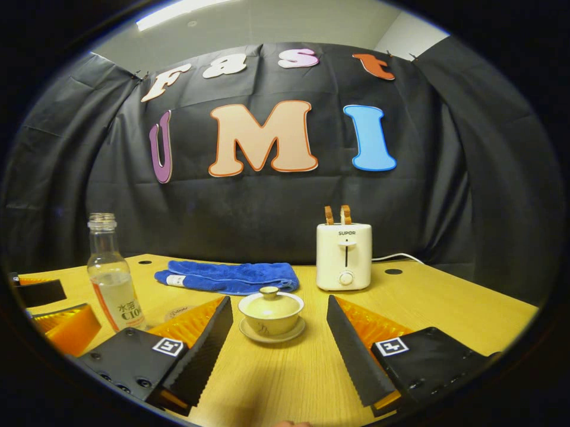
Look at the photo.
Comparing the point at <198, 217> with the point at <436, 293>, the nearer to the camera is the point at <436, 293>.
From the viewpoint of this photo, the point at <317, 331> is 23.6 centimeters away.
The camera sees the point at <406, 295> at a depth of 31.2 centimeters.
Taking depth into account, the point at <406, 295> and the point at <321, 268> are 21.3 centimeters apart.
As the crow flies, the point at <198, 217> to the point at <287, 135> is 47.3 centimeters.
